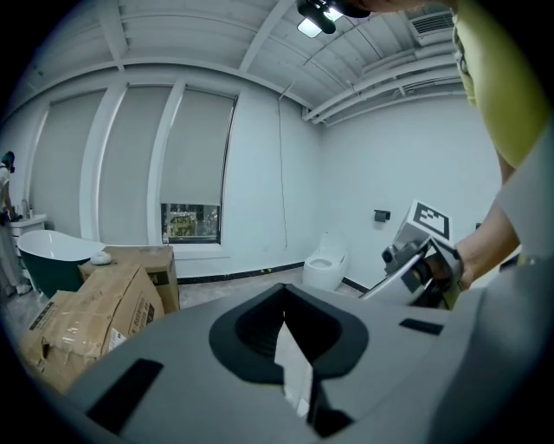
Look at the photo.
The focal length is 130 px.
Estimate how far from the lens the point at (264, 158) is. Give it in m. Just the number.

1.636

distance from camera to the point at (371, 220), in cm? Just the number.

145.2

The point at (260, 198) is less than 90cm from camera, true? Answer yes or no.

No

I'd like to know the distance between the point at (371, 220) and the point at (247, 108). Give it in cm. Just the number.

220.1

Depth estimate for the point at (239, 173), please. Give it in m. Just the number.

1.515

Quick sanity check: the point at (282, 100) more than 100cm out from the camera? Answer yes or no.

Yes

